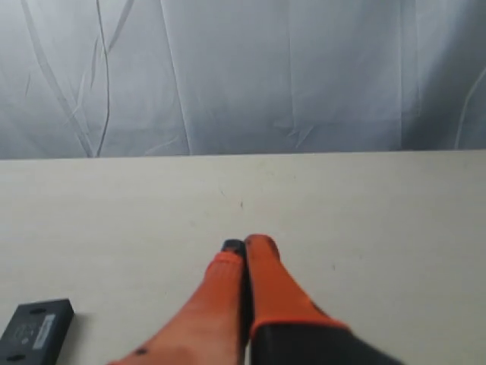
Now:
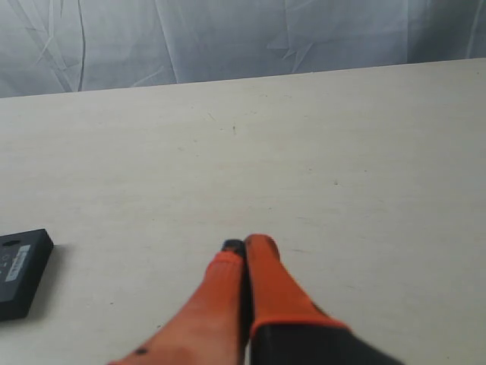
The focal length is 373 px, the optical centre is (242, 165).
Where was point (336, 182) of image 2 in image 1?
[331, 267]
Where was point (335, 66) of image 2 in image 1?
[335, 146]
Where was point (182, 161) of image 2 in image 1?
[193, 236]
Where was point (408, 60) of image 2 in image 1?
[402, 147]
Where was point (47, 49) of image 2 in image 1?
[74, 115]
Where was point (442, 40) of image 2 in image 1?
[433, 130]
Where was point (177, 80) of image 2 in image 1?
[190, 152]
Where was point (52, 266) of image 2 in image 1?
[72, 335]
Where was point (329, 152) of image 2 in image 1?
[326, 235]
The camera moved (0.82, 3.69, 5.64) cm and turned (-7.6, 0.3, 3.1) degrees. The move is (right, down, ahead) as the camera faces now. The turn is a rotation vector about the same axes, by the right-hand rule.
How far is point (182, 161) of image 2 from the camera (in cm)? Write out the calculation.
Match in image 1: (193, 236)
Lens distortion: small
Without the rotation = (193, 236) rotated by (7.6, -0.3, -3.1) degrees = (194, 188)
Shift in y = 188 - 161 = 27 px
Pixels from centre = 188 - 165 = 23 px
Depth = (focal length * move down - pixels from centre * move ahead) / shift = (373 * 3.69 - 23 * 5.64) / 27 = (1376.37 - 129.72) / 27 = 1246.65 / 27 = 46.2 cm
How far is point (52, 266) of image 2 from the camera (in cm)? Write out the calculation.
Match in image 1: (72, 335)
Lens distortion: small
Without the rotation = (72, 335) rotated by (7.6, -0.3, -3.1) degrees = (86, 287)
Shift in x = 86 - 52 = 34 px
Pixels from centre = 86 - 242 = -156 px
Depth = (focal length * move right - pixels from centre * move ahead) / shift = (373 * 0.82 - (-156) * 5.64) / 34 = (305.86 - (-879.84)) / 34 = 1185.7 / 34 = 34.9 cm
